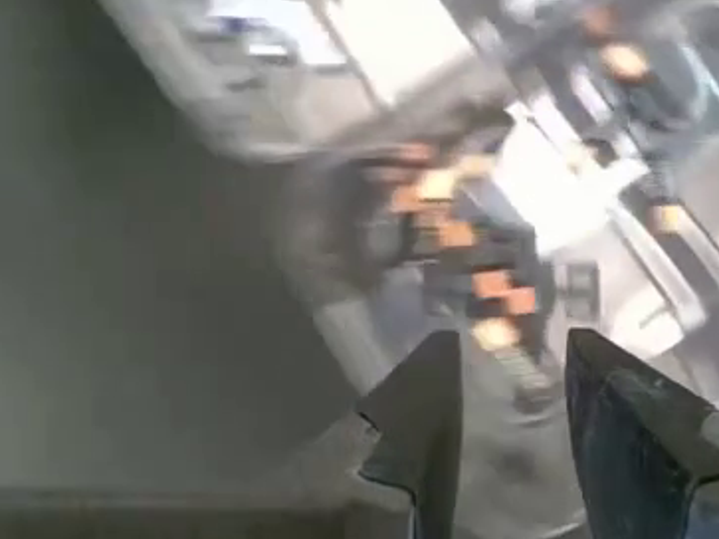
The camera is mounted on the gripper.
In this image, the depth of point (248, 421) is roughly 365 mm.
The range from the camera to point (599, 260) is 322 mm.
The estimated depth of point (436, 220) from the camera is 338 mm.
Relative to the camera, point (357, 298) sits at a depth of 351 mm.
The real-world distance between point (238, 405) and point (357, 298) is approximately 88 mm.
